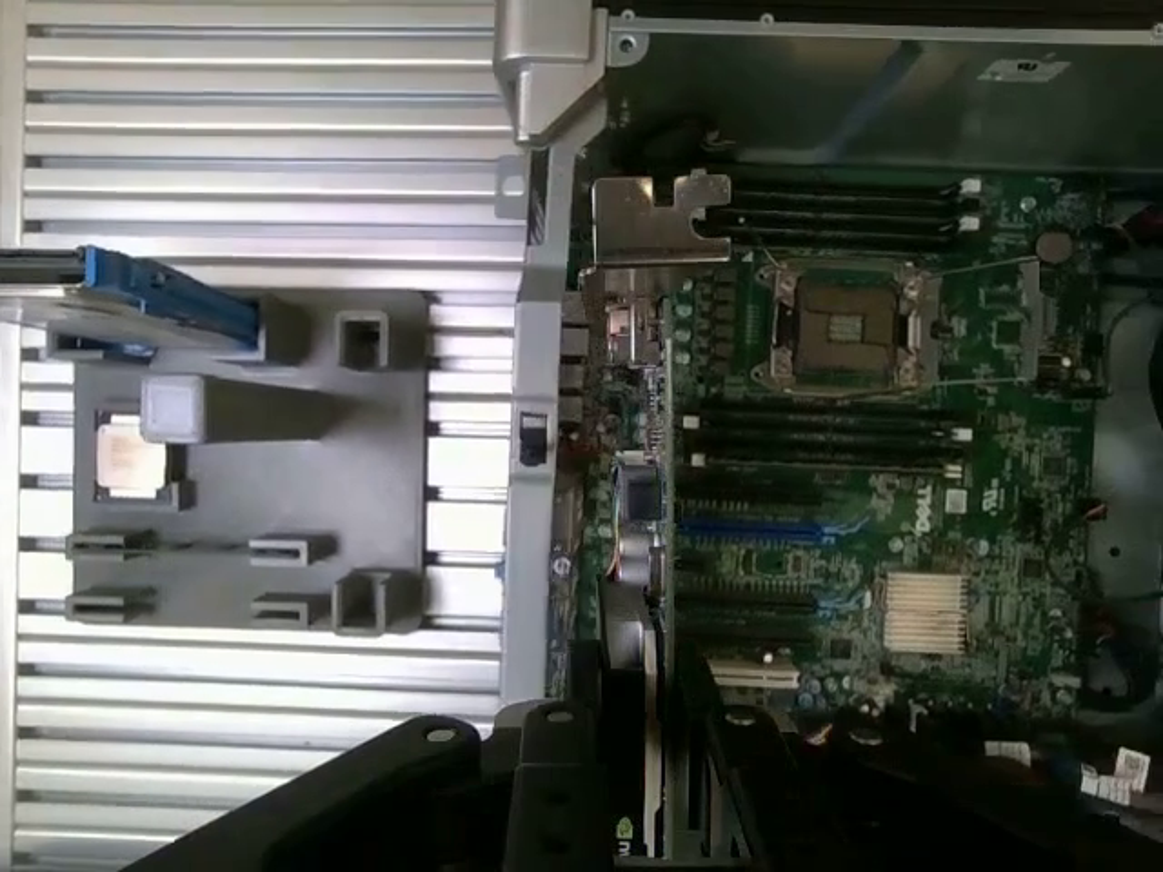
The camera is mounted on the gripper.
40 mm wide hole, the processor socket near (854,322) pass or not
nope
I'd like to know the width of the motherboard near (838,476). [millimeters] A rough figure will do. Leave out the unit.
286
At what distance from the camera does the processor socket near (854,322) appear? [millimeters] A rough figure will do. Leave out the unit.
398
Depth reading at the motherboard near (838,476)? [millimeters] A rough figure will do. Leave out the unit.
401
